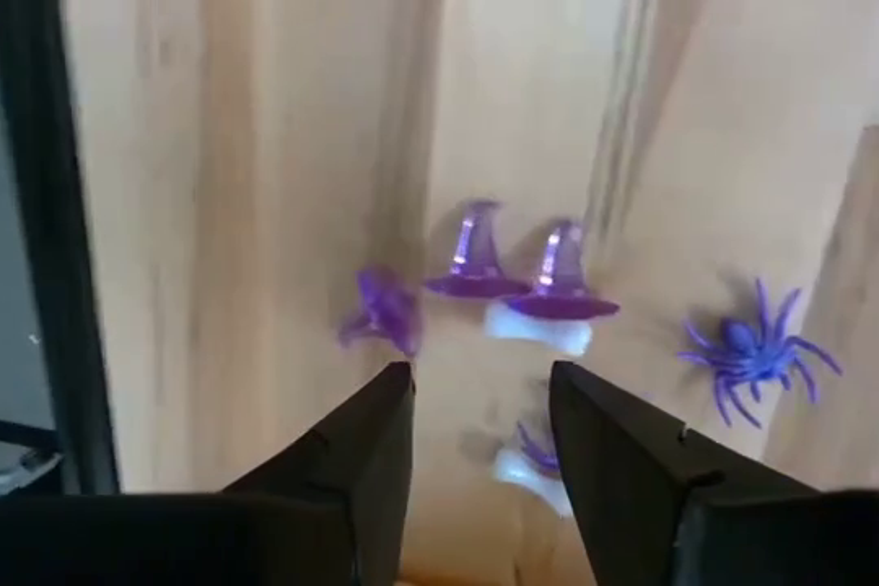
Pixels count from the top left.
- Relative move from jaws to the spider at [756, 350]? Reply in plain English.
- About 0.062 m to the right, 0.001 m up and 0.012 m forward.
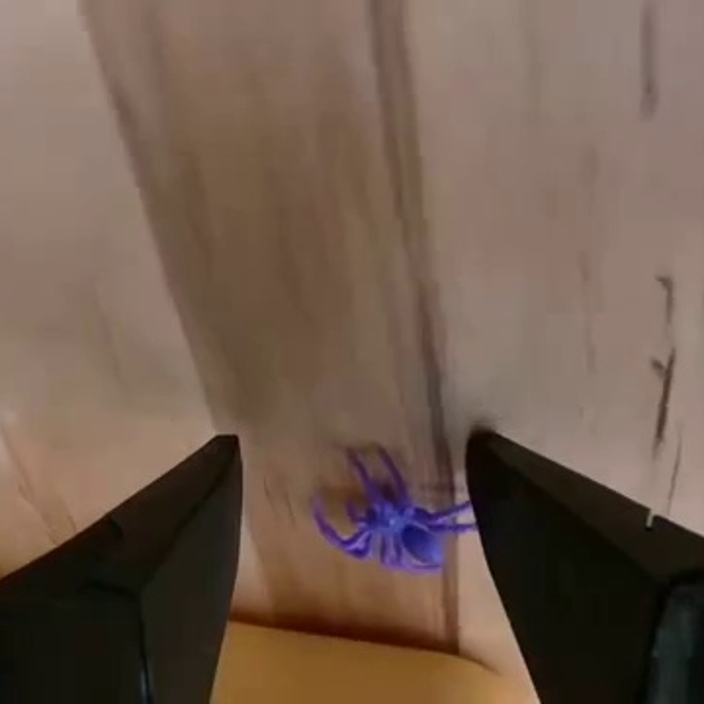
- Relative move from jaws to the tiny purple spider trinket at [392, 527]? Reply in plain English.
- About 0.006 m to the right, 0.019 m down and 0.007 m forward.
